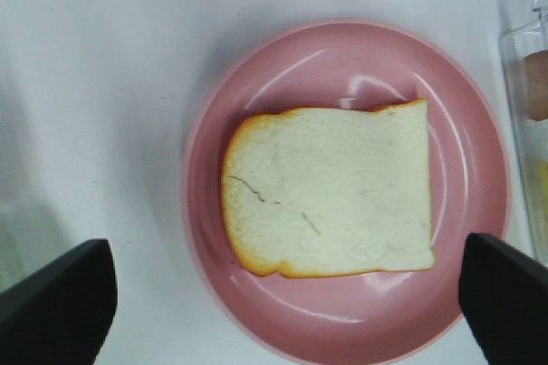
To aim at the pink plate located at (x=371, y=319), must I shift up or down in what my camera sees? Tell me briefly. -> Down from the camera's view.
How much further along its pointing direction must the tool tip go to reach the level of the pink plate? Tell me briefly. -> 131 mm from the fingertips.
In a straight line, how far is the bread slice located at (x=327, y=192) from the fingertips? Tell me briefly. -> roughly 144 mm
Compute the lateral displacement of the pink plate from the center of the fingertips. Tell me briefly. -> Looks like 56 mm to the right.
